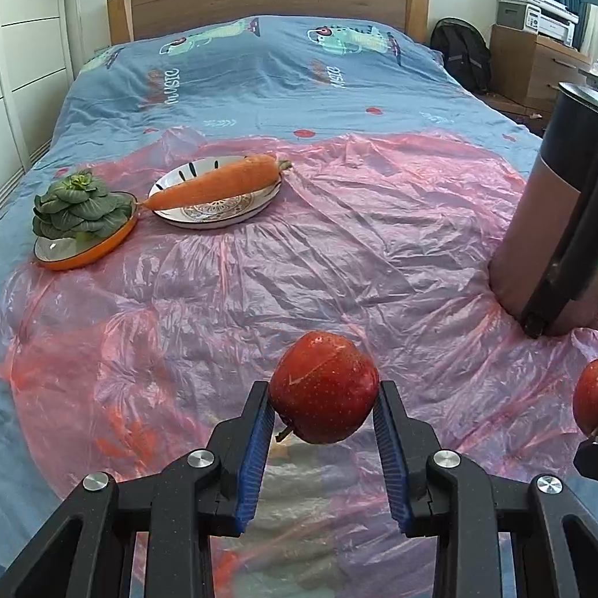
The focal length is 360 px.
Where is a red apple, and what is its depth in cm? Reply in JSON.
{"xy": [323, 383], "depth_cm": 10.0}
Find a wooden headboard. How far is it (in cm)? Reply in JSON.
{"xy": [397, 2], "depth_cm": 126.4}
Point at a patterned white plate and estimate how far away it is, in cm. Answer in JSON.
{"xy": [230, 211], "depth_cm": 43.3}
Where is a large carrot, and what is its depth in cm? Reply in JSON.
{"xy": [249, 174], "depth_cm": 45.1}
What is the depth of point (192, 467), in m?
0.074
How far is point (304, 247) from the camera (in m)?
0.387
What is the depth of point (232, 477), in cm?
7.3
